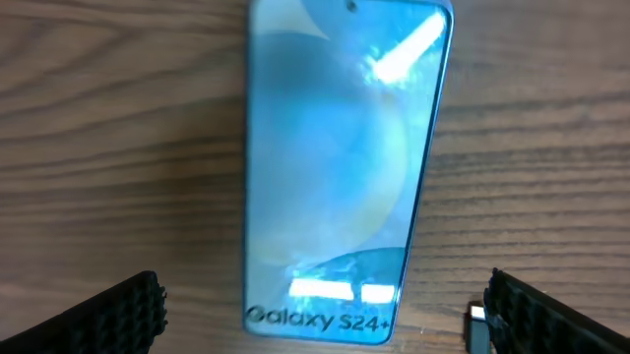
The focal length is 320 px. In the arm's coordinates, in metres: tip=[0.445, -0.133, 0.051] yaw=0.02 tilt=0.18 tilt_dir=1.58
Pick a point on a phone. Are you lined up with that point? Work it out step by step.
Phone: pixel (346, 57)
Where the gripper would land: (313, 229)
Gap right in the picture ≈ 0.011 m
Gap up in the picture ≈ 0.069 m
Picture right, in the arm's axes = (cos(yaw), sin(yaw)) = (cos(0.02), sin(0.02)) = (1.000, 0.020)
Picture up, in the arm's axes = (-sin(yaw), cos(yaw)) = (-0.020, 1.000)
Move = gap right * picture right + gap up * picture up = 0.011 * (1.000, 0.020) + 0.069 * (-0.020, 1.000) = (0.010, 0.069) m
Target = tip + move = (0.445, -0.133) + (0.010, 0.069) = (0.455, -0.064) m
Distance to move = sqrt(0.010^2 + 0.069^2) = 0.070 m
Lined up (within 0.02 m)? 0.070 >= 0.02, so no
